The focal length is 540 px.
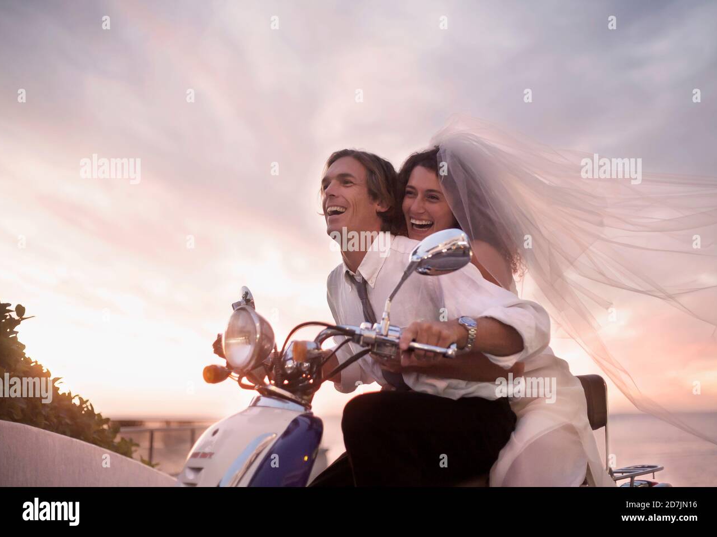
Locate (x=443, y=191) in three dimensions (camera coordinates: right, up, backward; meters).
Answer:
(0.39, 0.36, -2.50)

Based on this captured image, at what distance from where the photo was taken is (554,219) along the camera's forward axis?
2341 millimetres

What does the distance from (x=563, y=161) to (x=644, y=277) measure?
2.10 ft

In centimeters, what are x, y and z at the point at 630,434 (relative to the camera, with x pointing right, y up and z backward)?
(132, -81, -261)

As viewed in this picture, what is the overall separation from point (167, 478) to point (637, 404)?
6.80ft

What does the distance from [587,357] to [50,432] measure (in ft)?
7.75

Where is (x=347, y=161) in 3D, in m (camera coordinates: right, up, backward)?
(-0.05, 0.46, -2.33)

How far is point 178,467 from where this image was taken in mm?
7006

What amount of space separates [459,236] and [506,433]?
0.76 meters

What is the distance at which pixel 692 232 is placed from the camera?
243 cm

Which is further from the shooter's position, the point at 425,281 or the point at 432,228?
the point at 432,228

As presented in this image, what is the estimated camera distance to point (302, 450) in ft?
4.56

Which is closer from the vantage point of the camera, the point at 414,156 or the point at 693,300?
the point at 693,300

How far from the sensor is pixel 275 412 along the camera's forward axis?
1.44m

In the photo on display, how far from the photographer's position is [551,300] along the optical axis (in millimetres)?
2269

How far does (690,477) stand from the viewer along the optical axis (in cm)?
234

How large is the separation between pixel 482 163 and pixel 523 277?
1.78 feet

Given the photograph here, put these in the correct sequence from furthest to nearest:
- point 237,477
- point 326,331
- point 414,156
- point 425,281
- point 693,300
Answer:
point 414,156, point 693,300, point 425,281, point 326,331, point 237,477

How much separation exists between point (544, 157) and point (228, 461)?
1.98 meters

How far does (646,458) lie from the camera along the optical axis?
2795mm

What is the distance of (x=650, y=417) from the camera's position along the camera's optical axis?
2237 mm

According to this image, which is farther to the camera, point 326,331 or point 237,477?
point 326,331

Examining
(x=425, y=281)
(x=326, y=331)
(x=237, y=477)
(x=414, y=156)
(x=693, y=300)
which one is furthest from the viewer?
(x=414, y=156)
